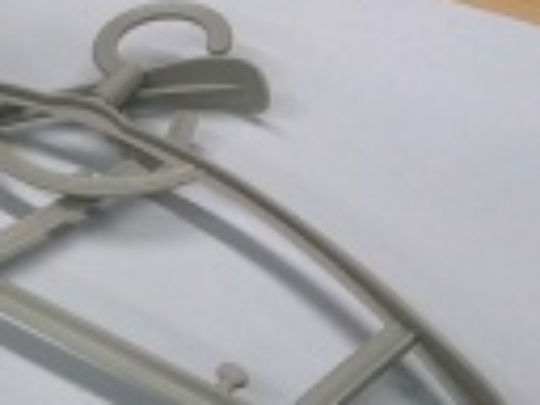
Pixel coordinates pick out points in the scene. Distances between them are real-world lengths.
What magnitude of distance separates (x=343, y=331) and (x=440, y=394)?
0.122ft

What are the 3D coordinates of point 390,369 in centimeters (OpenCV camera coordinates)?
(3.7, 5.3, 31.1)

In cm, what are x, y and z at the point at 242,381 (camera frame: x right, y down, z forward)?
(-1.0, 5.7, 30.4)

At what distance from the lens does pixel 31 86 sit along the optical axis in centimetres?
43.0

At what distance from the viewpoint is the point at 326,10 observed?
487 millimetres

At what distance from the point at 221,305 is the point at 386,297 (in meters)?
0.056

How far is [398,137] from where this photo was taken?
40.4cm

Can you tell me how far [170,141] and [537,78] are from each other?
0.176 m

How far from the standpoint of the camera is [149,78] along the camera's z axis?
0.408m

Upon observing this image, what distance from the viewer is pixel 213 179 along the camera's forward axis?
364mm

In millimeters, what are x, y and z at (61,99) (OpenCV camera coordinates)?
(-93, -46, 398)

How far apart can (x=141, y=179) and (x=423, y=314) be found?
0.115m

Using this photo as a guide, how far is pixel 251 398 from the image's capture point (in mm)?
301

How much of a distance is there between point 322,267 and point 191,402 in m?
0.076

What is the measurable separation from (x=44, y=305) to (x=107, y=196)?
0.057 metres

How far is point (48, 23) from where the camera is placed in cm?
47.7

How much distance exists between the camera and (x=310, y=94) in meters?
0.427

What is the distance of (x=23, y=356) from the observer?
0.308m
